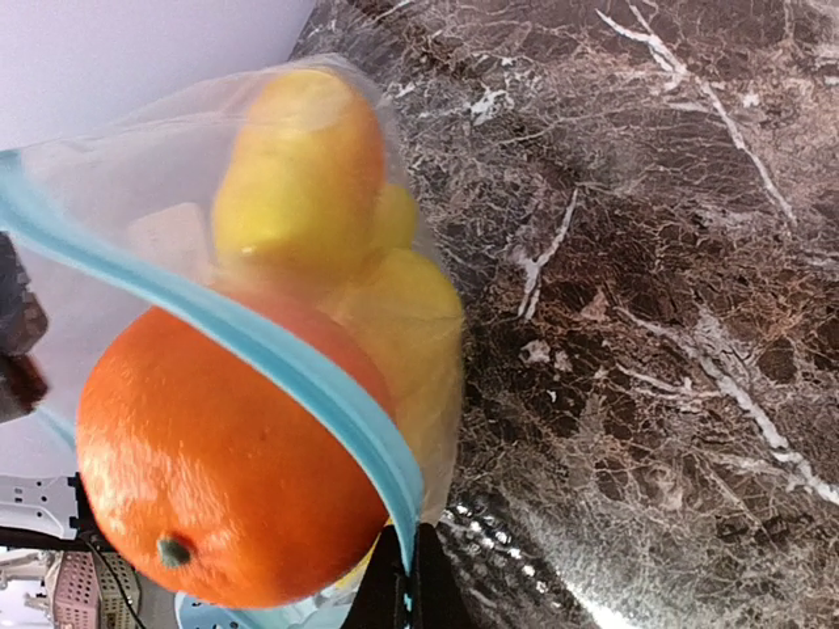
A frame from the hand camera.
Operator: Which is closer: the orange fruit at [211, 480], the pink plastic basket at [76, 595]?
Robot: the orange fruit
